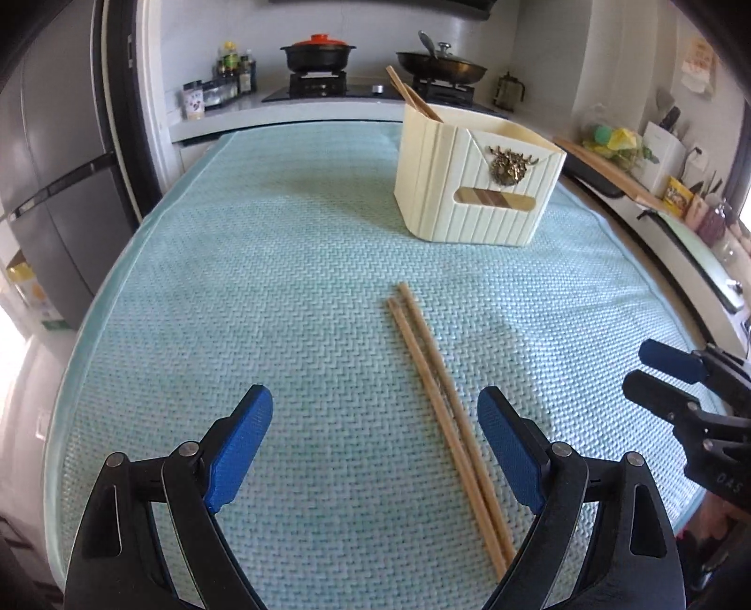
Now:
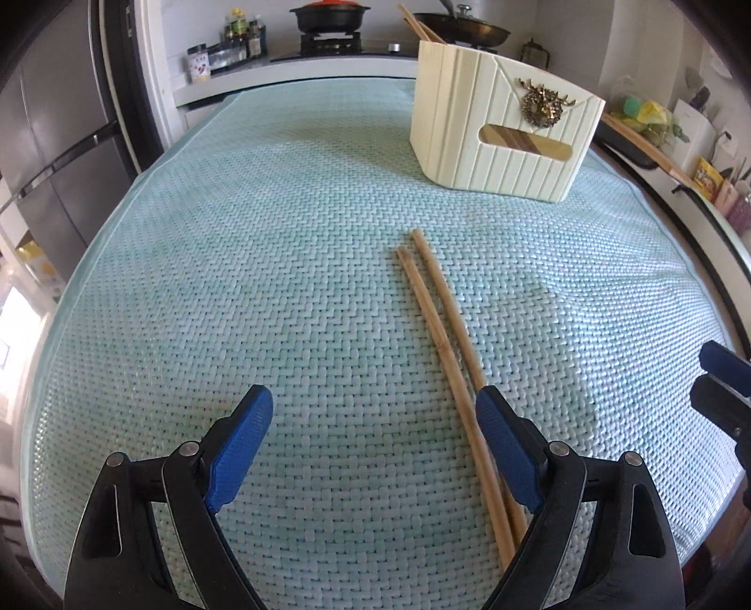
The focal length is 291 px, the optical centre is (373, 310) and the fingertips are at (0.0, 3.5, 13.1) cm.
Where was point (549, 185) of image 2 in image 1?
[515, 232]
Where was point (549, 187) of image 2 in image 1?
[515, 234]
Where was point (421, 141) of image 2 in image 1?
[405, 201]
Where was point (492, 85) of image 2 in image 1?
[466, 154]
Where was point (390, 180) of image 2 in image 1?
[379, 236]
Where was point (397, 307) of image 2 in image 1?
[390, 347]
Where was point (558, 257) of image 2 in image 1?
[521, 297]
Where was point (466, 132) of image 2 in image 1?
[443, 195]
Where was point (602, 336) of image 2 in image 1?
[558, 360]
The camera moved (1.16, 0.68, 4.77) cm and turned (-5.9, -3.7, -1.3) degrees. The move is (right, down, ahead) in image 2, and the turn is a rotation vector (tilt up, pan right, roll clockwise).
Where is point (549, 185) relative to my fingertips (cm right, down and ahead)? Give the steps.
Same point in image 1: (515, 232)
Lens distortion: too large to triangulate
Estimated depth ≈ 22.1 cm
Right of the camera ≈ 16.8 cm
Down from the camera ≈ -12.0 cm
Offset = (right, down, depth) - fingertips = (16.8, -12.0, 22.1) - (0.0, 3.5, 13.1) = (16.8, -15.5, 9.0) cm
Between the fingers? no
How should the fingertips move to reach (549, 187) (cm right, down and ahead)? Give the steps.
Same point in image 1: (515, 234)
Lens distortion: too large to triangulate
Estimated depth ≈ 22.4 cm
Right of the camera ≈ 17.0 cm
Down from the camera ≈ -11.9 cm
Offset = (right, down, depth) - fingertips = (17.0, -11.9, 22.4) - (0.0, 3.5, 13.1) = (17.0, -15.4, 9.3) cm
Between the fingers? no
